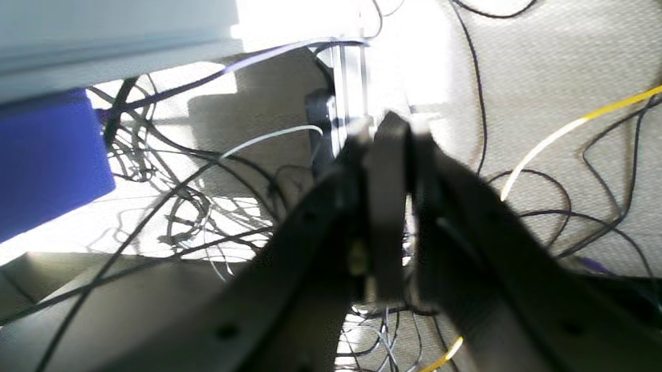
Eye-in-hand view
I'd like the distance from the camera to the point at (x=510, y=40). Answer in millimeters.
Depth: 588 mm.
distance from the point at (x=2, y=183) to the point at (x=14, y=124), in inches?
I'd say 0.8 in.
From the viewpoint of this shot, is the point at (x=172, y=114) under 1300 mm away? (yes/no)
Yes
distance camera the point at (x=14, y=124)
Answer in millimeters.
I'd estimate 169 mm.
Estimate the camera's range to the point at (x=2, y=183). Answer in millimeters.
Estimated at 168 mm.
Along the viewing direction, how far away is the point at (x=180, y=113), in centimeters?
Depth: 81.1 cm.
